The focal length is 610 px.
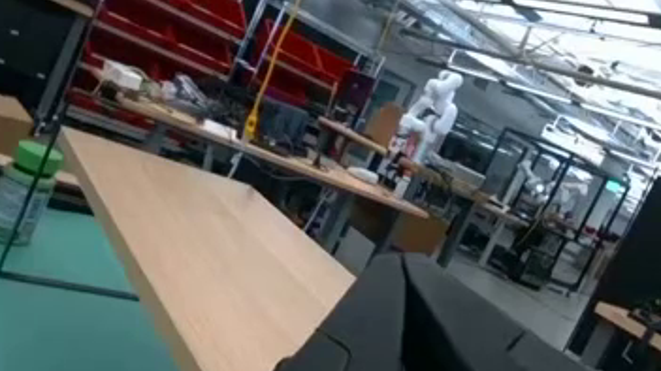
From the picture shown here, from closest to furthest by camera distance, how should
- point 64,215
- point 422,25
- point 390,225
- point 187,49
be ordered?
point 64,215, point 390,225, point 187,49, point 422,25

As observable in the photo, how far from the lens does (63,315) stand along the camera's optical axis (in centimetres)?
51.3

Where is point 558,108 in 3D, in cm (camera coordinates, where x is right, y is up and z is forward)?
(163.8, 55.6, 432.1)

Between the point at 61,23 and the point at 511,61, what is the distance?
299.2cm

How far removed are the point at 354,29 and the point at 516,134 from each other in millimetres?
1467

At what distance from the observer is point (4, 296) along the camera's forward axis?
50.1 cm

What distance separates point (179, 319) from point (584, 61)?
446.5 cm

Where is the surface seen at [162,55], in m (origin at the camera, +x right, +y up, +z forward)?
(-1.105, 0.859, 3.995)

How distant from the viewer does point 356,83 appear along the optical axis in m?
4.298

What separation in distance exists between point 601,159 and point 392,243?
68.29 inches

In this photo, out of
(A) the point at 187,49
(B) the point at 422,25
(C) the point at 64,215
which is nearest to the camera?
(C) the point at 64,215

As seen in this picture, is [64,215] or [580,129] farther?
[580,129]

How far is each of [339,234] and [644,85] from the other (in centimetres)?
233.0

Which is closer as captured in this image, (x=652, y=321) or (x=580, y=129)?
(x=652, y=321)

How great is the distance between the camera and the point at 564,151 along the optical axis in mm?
4307

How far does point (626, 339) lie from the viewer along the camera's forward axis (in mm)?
2386

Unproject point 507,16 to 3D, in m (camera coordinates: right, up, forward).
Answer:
(1.287, 1.233, 4.358)

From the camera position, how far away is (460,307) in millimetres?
81

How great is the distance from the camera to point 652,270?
3.137m

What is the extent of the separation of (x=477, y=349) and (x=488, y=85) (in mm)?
4609

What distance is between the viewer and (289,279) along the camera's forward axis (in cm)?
39.3

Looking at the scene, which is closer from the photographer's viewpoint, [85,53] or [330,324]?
[330,324]

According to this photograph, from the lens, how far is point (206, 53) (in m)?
4.251
